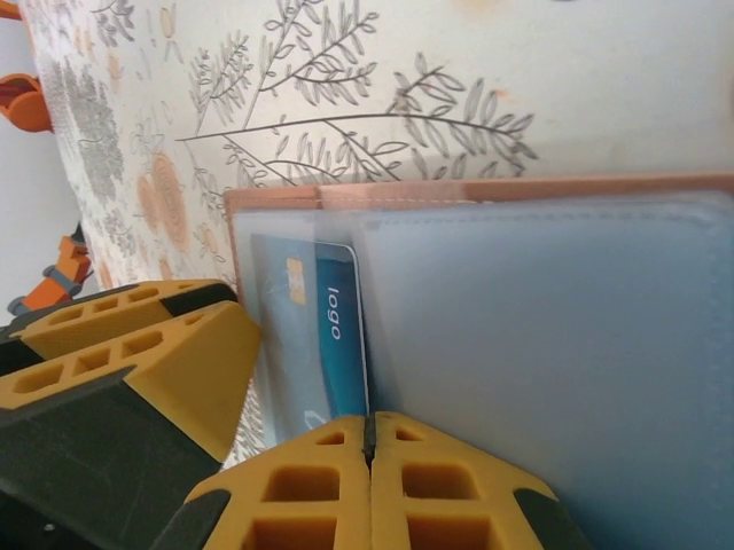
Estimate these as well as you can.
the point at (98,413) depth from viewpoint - 3.9 inches
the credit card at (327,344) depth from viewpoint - 4.1 inches
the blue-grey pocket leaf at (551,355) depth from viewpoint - 2.4 inches
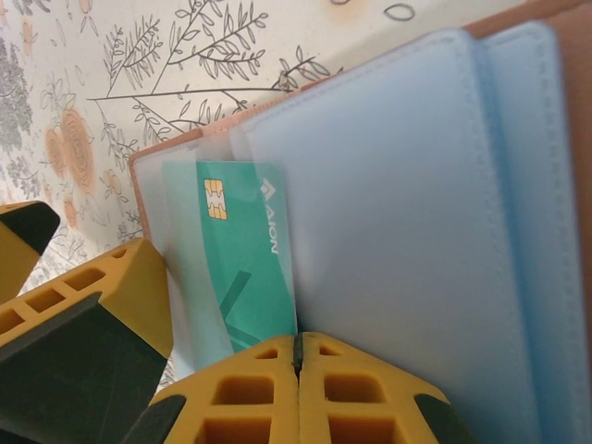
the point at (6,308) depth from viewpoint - 3.9 inches
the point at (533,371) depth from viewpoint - 2.4 inches
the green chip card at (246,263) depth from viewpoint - 4.1 inches
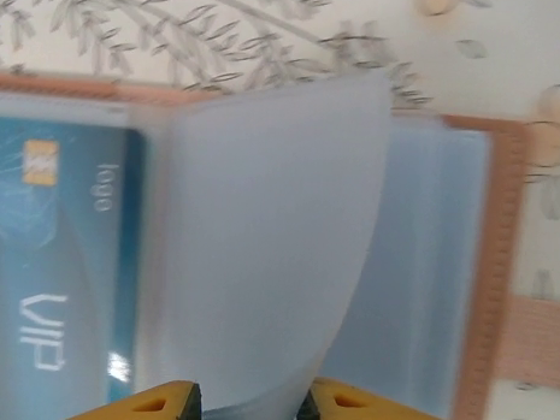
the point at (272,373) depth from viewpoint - 4.4 inches
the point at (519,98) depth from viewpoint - 4.7 inches
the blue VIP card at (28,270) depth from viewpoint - 4.8 inches
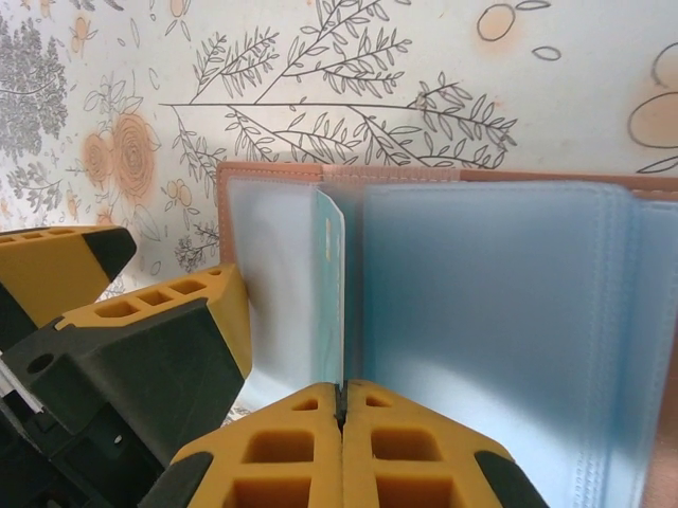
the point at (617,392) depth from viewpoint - 3.6 inches
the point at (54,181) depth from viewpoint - 10.9 inches
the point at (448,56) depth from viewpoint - 4.2 inches
